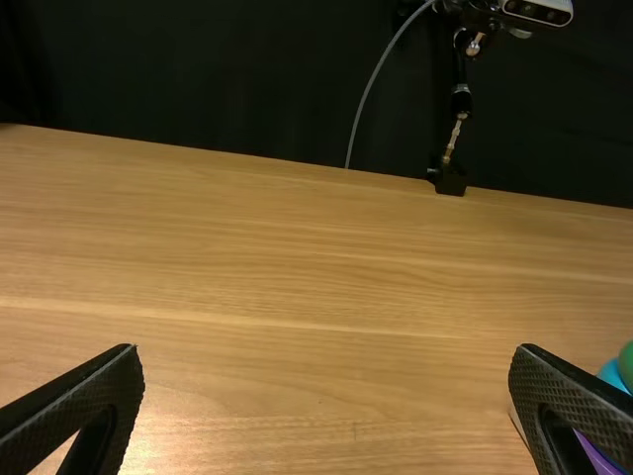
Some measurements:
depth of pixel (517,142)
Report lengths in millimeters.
About 716mm
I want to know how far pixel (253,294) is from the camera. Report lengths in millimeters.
About 338mm
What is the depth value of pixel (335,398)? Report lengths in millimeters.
About 263mm
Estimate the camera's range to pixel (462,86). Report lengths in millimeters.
About 591mm
